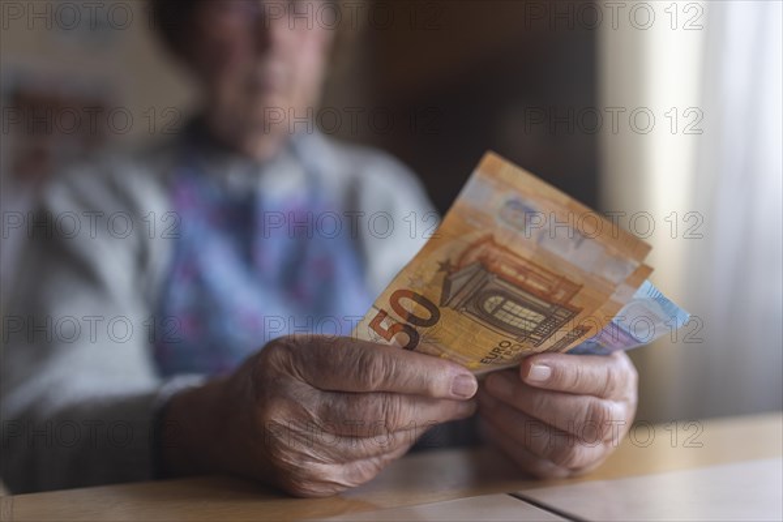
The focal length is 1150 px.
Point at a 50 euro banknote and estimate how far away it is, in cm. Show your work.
Pixel: (518, 278)
Edge pixels: (375, 302), (649, 268)
Span in the image = √((649 - 375)² + (302 - 268)²) = 276 px
Physical span ≈ 11.3 cm
Depth = focal length · physical span / span in the image = 1150 · 11.3 / 276 = 47.1 cm
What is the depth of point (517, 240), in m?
0.465
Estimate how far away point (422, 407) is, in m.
0.497
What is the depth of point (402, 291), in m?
0.477
